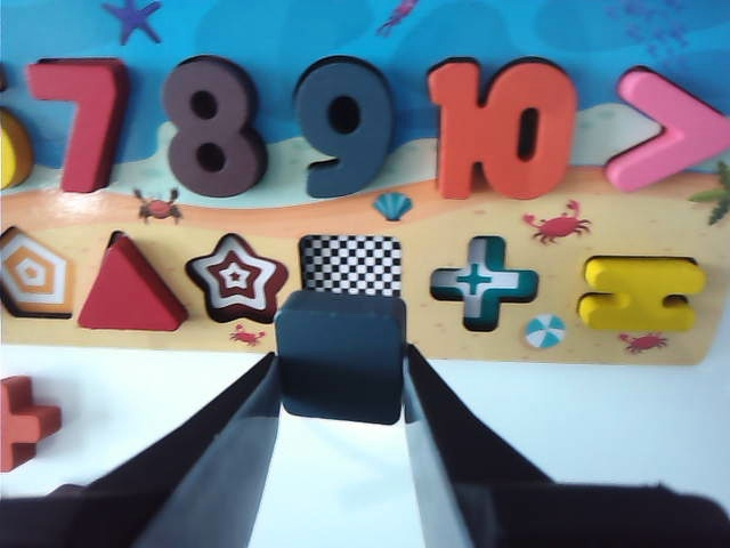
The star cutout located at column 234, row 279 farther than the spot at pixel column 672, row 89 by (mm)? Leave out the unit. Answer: 42
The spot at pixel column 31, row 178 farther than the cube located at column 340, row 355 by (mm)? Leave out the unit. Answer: 46
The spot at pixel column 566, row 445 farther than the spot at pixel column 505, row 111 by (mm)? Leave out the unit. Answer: 53
